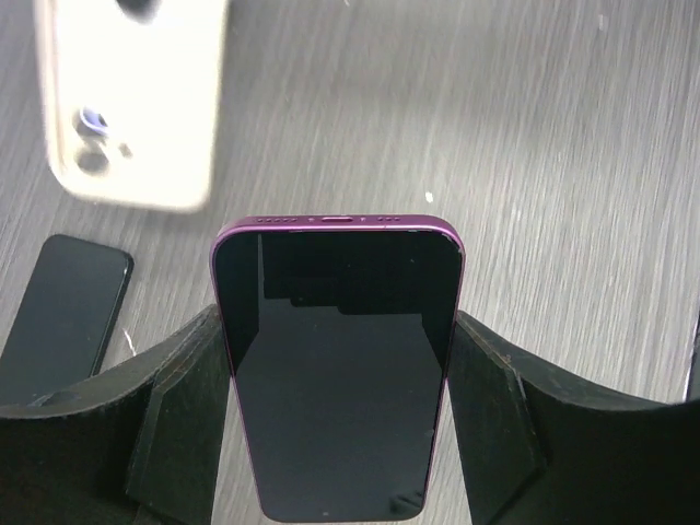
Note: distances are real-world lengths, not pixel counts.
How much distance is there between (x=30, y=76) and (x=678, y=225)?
506 mm

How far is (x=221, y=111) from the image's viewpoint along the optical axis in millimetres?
329

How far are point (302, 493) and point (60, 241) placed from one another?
26.8 centimetres

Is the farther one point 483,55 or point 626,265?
point 483,55

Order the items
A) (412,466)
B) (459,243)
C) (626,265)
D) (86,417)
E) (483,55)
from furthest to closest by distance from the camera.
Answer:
(483,55)
(626,265)
(412,466)
(459,243)
(86,417)

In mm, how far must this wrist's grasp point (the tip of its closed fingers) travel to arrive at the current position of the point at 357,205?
172

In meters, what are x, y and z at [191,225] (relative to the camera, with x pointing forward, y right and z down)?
(0.317, -0.118, -0.029)

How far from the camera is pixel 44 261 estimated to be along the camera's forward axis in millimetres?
315

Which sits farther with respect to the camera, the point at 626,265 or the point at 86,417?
the point at 626,265

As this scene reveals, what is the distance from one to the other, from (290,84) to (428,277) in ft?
0.859

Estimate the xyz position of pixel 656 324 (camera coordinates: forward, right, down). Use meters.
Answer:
(0.281, 0.202, 0.039)

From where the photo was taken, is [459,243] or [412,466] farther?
[412,466]

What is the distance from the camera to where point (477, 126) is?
0.311 meters

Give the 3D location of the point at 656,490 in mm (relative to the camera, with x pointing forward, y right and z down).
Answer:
(53, 38, 28)

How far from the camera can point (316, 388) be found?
0.140m

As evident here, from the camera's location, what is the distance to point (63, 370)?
0.983ft

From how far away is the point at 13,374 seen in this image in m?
0.302

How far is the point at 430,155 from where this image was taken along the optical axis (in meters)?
0.311

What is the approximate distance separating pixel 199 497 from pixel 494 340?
8.4 centimetres

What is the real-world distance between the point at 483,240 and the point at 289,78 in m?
0.191

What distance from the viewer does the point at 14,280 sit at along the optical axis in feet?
1.055

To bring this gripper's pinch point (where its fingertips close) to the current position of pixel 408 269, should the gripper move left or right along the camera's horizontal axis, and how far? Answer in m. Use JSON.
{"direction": "right", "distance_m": 0.019}

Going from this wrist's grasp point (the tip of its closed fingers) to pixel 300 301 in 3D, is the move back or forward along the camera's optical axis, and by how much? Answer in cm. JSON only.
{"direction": "back", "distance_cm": 2.7}

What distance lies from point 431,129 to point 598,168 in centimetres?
12.1

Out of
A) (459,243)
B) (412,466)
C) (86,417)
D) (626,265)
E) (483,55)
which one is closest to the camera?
(86,417)

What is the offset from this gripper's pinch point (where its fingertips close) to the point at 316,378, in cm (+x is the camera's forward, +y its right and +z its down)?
(-1.2, -0.8, 1.8)

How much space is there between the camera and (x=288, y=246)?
0.372 ft
